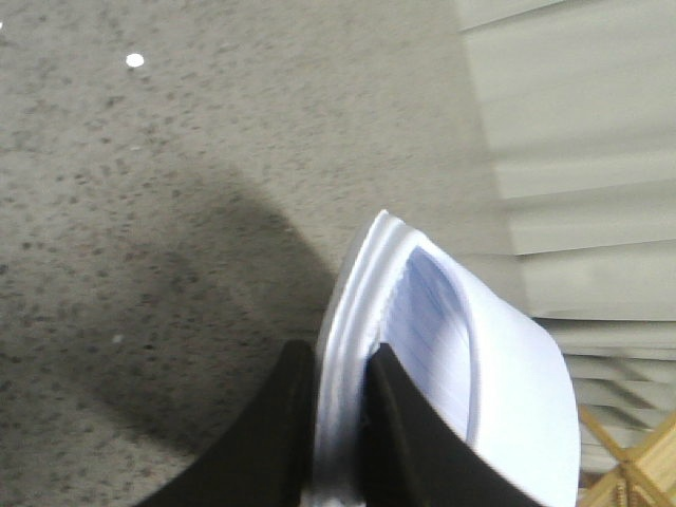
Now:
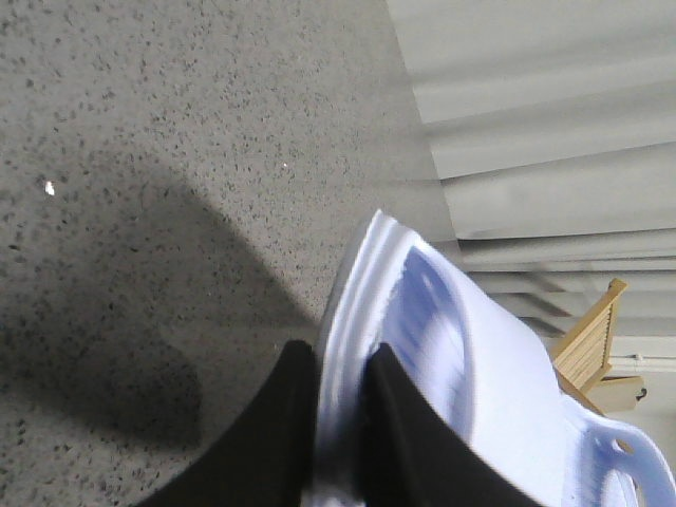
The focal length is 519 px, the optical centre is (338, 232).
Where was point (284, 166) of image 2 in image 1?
hidden
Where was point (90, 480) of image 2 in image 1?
out of view
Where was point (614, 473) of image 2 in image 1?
out of view
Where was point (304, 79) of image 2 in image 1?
[400, 162]
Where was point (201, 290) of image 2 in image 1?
hidden
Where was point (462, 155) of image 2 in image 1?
[542, 232]
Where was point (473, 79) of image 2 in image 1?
[559, 159]
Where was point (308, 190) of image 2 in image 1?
hidden
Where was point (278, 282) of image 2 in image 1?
hidden
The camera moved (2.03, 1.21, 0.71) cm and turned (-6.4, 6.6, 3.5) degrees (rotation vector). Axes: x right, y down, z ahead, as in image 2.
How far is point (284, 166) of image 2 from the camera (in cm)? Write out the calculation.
In image 1: hidden, so can't triangulate
Depth by eye: about 32.1 cm
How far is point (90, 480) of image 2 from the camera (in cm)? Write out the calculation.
In image 1: out of view, so can't triangulate
Depth by eye: about 17.7 cm
